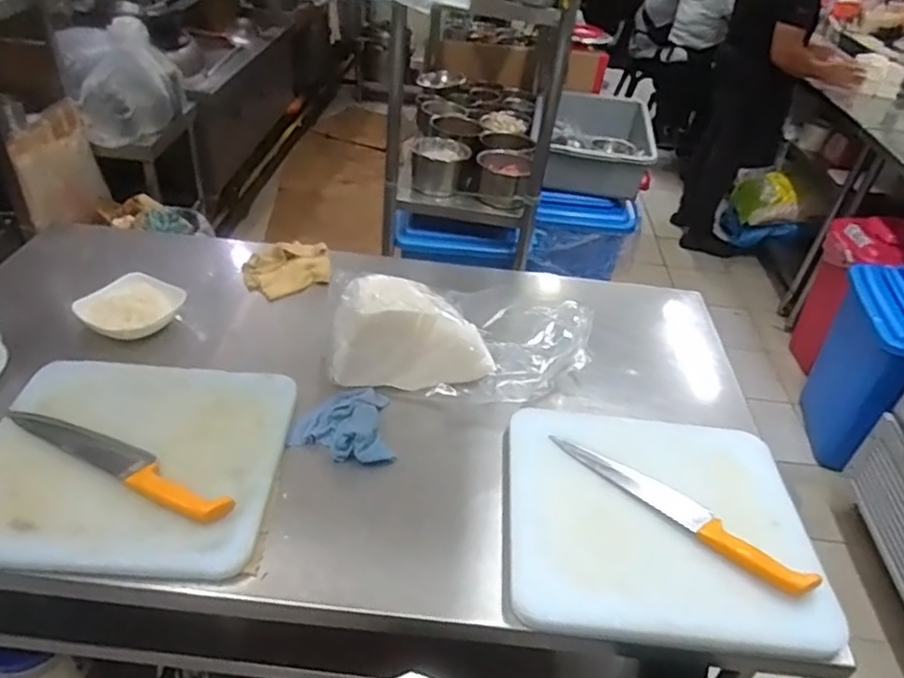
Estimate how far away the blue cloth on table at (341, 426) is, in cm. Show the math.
Edge pixels: (287, 444), (386, 444)
Real span ≈ 14.6 cm
Apparent span = 386 - 287 = 99 px
Focal length ≈ 650 px
Depth = focal length × real span / apparent span = 650 × 14.6 / 99 = 95.9 cm
